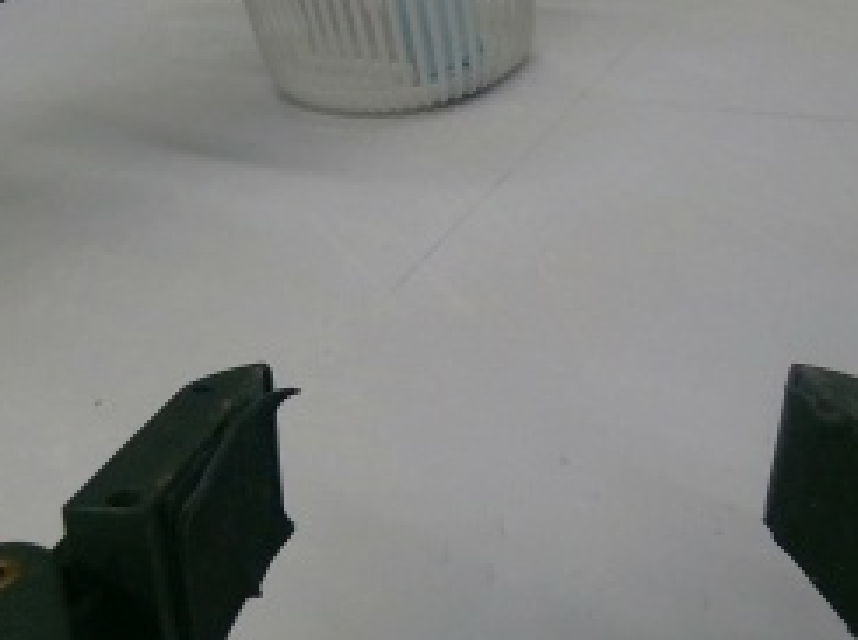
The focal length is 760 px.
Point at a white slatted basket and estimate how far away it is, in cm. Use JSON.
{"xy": [379, 43], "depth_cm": 29.2}
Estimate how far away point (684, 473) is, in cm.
16.7
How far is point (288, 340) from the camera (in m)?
0.221
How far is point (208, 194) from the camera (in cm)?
29.3
